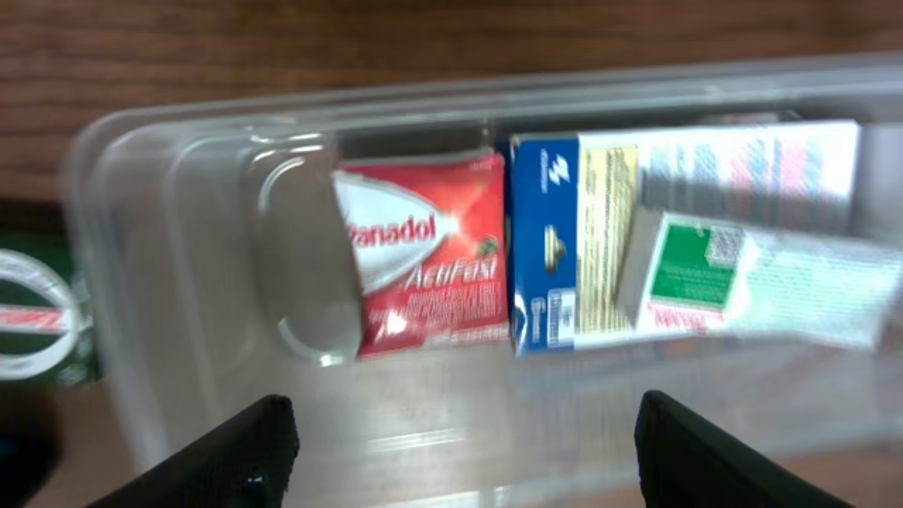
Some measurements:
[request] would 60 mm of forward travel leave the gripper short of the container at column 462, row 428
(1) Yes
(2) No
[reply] 1
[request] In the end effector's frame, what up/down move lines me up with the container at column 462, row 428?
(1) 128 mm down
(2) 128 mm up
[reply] 1
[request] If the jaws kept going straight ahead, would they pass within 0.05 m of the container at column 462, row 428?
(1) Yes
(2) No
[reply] 2
